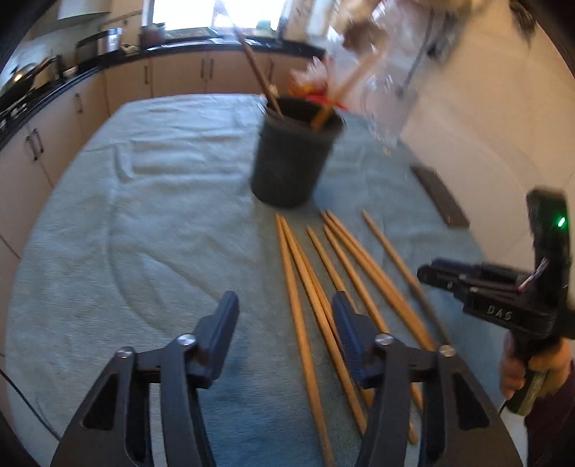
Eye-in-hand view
Is the chopsticks at <332, 269> nearer than 40 cm to the camera or not? Yes.
What distance separates the holder cup at <291, 162> from the camera? Round it. 19 cm.
Find the depth of the point at <137, 177>. Round it. 22 cm.
